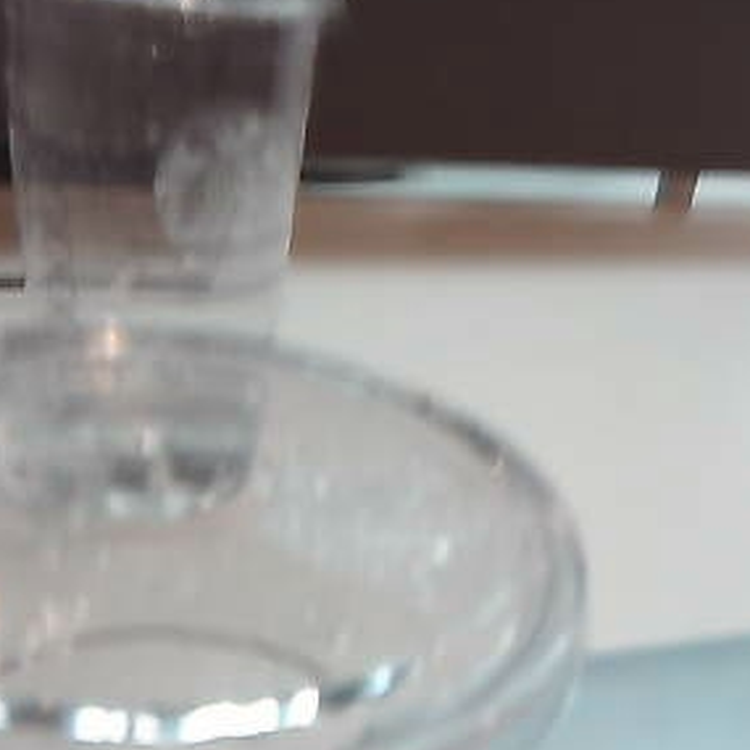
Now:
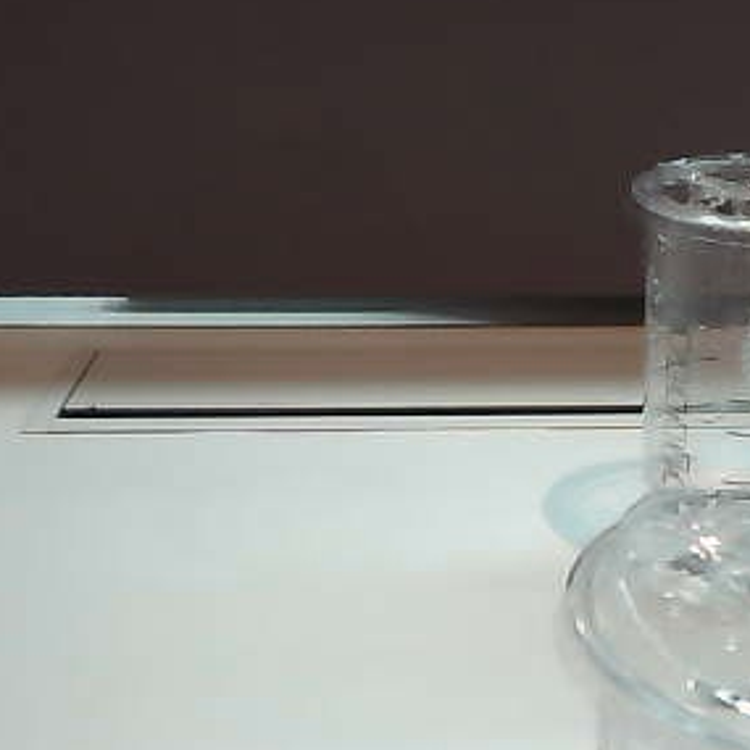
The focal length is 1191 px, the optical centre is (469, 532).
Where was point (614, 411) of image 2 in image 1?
[20, 284]
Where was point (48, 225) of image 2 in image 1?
out of view
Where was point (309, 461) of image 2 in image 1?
out of view
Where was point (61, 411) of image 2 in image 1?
out of view
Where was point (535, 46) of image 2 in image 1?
out of view
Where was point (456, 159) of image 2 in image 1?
out of view
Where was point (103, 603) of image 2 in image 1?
out of view
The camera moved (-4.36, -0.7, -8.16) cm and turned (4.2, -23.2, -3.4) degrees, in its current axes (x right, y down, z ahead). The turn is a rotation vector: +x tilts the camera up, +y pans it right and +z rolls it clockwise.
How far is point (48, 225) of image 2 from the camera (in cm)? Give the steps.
In image 1: out of view, so can't triangulate
Estimated depth ≈ 66.8 cm
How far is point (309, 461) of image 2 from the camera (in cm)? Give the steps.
In image 1: out of view, so can't triangulate
Estimated depth ≈ 55.3 cm
